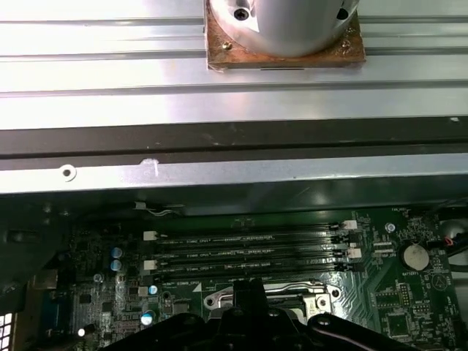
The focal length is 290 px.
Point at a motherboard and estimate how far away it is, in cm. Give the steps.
Position in the image: (368, 267)
Opposite edges: (74, 279), (451, 278)
Span in the image = √((451 - 74)² + (279 - 278)²) = 377 px
True span ≈ 28.9 cm
Depth = focal length × true span / span in the image = 290 × 28.9 / 377 = 22.2 cm
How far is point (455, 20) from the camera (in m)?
0.312
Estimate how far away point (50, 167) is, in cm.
8.1
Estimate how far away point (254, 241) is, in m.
0.223
